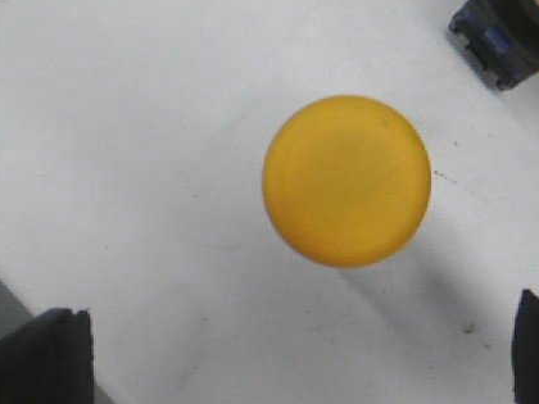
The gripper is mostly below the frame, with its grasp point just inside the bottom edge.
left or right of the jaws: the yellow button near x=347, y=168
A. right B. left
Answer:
A
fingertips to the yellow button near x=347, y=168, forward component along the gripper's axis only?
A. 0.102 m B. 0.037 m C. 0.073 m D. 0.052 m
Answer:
B
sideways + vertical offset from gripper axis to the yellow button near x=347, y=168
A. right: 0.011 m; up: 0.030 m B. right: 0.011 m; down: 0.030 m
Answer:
A
